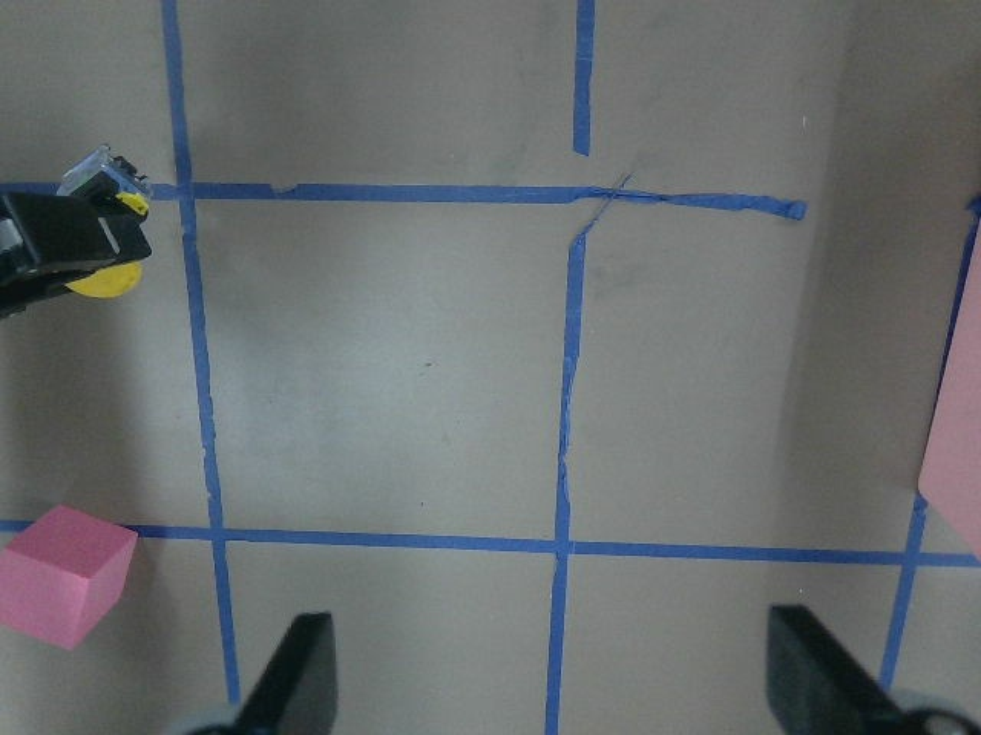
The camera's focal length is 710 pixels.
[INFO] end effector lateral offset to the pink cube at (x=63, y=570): left by 11.4 inches
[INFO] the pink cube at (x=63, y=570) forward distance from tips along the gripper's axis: 11.1 inches
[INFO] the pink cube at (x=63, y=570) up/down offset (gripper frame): down by 4.0 inches
